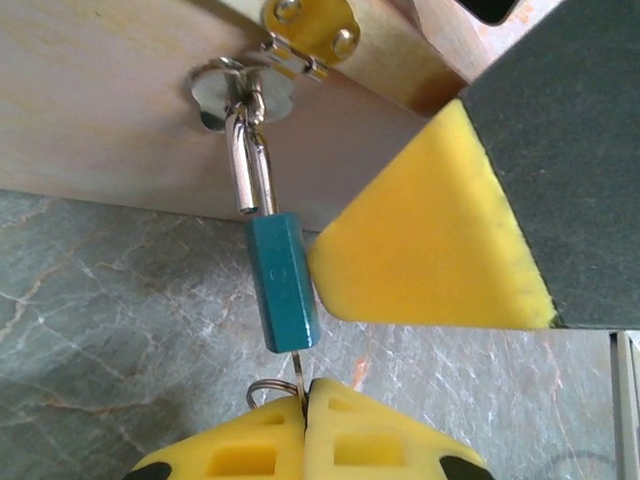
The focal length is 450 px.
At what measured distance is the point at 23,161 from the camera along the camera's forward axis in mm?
94

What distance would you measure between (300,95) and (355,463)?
0.227ft

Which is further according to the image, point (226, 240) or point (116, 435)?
point (226, 240)

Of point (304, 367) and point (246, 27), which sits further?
point (304, 367)

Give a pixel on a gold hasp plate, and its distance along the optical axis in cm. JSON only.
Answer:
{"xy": [309, 20], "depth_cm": 6.9}

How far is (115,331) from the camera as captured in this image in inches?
4.17

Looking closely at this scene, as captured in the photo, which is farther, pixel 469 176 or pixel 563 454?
pixel 563 454

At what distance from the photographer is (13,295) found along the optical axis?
0.093 m

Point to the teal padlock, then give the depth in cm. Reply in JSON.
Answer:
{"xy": [280, 286], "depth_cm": 8.1}

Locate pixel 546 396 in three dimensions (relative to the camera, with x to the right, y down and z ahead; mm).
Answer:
(148, 103, 297)

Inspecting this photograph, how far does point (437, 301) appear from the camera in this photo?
67 mm

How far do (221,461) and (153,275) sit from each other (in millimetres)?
64

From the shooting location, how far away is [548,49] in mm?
57

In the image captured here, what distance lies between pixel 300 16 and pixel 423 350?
173mm

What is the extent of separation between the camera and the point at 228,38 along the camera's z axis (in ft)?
0.248

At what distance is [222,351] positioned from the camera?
127mm

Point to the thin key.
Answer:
[300,381]

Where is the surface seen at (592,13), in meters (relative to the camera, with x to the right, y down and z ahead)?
(0.031, -0.026, 0.053)

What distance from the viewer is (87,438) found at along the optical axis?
0.300 feet

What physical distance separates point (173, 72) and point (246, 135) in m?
0.017
